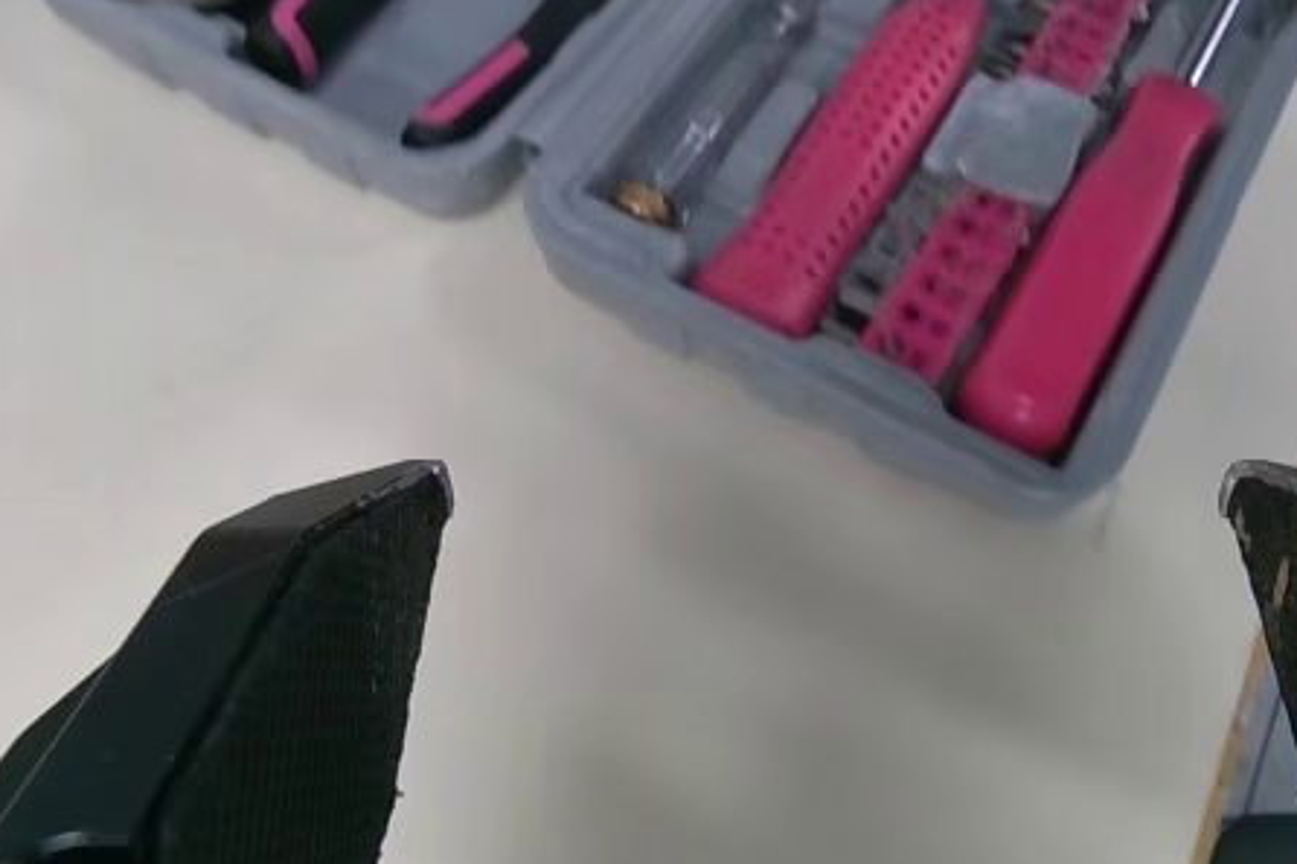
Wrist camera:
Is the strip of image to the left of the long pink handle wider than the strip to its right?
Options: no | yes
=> yes
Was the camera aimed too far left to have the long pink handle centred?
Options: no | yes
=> yes
